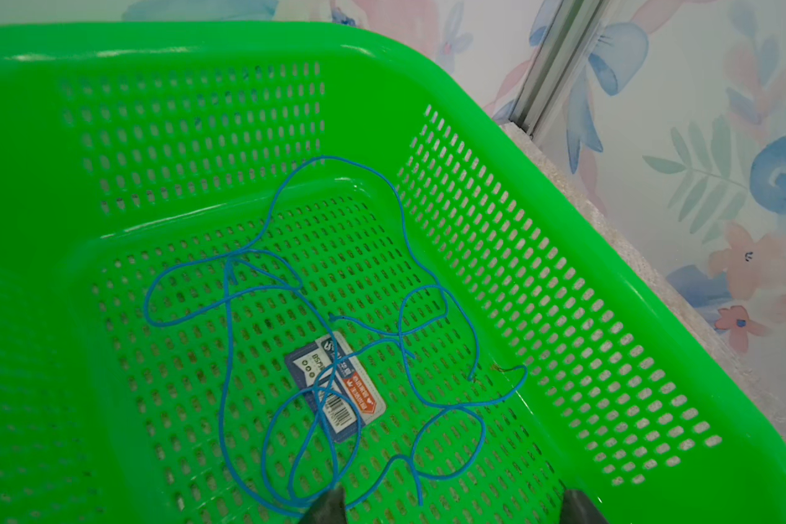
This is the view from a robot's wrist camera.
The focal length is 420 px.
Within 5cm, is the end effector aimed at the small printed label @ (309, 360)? no
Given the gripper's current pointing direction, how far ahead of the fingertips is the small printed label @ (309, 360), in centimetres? Roughly 12.8cm.
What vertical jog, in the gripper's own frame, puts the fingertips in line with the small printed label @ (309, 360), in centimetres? 6.2cm down.
